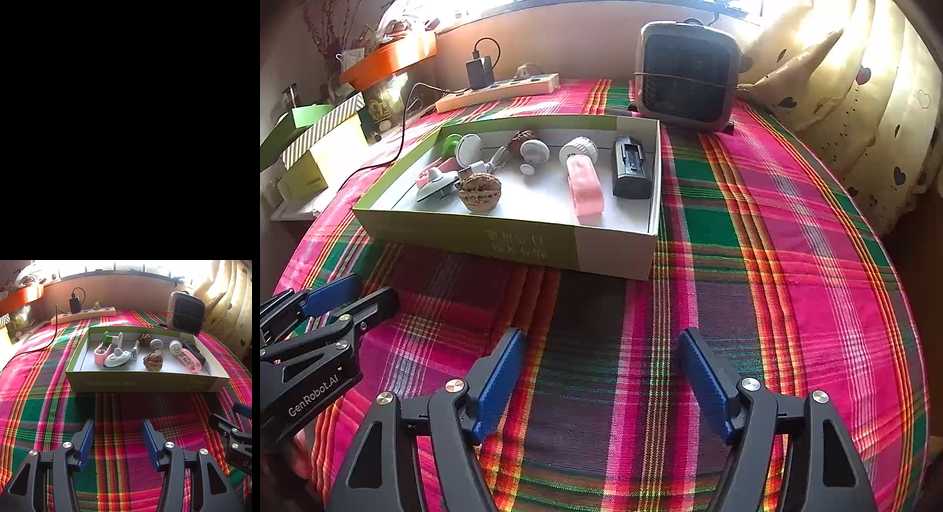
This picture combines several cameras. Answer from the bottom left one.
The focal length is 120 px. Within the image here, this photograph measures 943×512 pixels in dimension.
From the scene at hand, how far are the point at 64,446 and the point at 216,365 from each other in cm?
24.9

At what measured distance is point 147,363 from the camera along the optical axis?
167mm

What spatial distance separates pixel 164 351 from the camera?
0.227 metres

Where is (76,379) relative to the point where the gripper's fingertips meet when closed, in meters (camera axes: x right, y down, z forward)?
(-0.048, -0.049, 0.000)

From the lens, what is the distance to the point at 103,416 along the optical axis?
131 millimetres

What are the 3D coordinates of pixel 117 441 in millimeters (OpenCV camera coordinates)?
(-9, 56, 113)

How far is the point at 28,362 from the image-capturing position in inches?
7.77

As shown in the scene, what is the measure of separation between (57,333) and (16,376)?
0.184 meters

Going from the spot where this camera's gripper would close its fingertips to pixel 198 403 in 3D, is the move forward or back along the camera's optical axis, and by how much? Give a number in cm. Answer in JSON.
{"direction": "forward", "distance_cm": 2.1}

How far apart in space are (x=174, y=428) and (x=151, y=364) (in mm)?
91

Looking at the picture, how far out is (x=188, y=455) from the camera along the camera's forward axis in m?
0.067

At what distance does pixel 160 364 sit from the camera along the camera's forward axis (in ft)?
0.552

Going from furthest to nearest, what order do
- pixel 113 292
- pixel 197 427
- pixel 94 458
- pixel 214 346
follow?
pixel 113 292
pixel 214 346
pixel 197 427
pixel 94 458

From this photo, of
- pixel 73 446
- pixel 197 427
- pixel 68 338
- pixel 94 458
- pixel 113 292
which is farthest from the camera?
pixel 113 292

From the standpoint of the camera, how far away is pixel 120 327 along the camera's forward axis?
0.222 metres

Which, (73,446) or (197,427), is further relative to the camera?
(197,427)

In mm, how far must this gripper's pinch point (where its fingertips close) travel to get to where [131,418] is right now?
16

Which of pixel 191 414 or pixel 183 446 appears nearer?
pixel 183 446

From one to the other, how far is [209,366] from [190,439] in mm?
157

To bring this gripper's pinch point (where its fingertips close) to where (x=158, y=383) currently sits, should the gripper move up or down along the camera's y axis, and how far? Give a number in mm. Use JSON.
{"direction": "up", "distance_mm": 45}

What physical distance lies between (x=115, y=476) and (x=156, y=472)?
0.040 metres

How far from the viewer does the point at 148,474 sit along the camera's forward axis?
9.0 cm

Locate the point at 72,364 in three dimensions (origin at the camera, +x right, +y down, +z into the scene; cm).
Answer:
(-6.8, -2.8, 13.9)

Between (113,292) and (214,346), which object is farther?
(113,292)

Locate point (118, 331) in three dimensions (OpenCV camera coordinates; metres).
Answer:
(-0.014, -0.111, 0.227)

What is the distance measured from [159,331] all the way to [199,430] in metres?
0.204

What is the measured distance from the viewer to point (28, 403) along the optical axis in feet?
0.429
